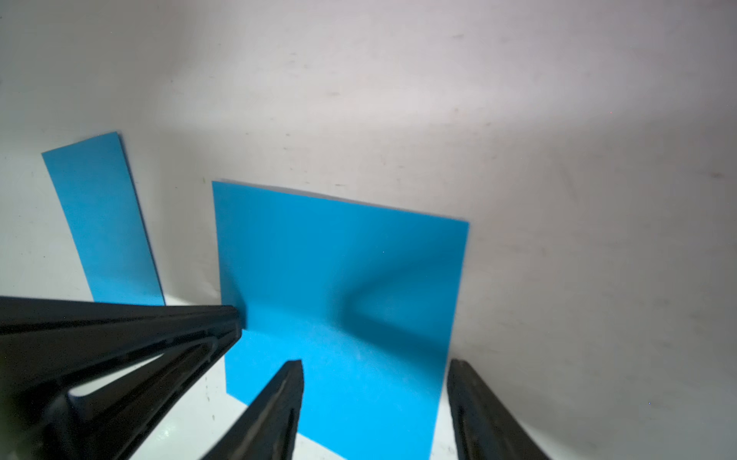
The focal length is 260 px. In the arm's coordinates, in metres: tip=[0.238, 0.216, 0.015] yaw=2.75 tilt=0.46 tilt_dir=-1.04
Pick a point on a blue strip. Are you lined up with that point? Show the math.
Blue strip: at (88, 166)
Going straight down, the gripper lands at: (384, 353)
Gap right in the image ≈ -0.197 m
Gap up in the image ≈ 0.072 m
Image right, in the arm's axes = (cos(yaw), sin(yaw)) = (cos(2.75), sin(2.75)) = (-0.924, 0.382)
Image up, in the arm's axes = (-sin(yaw), cos(yaw)) = (-0.382, -0.924)
Move = gap right * image right + gap up * image up = -0.197 * (-0.924, 0.382) + 0.072 * (-0.382, -0.924) = (0.155, -0.142) m
Target = tip + move = (0.238, 0.216) + (0.155, -0.142) = (0.393, 0.074) m
Length of the move = sqrt(0.155^2 + (-0.142)^2) = 0.210 m
Lined up (within 0.02 m)? 0.210 >= 0.02, so no
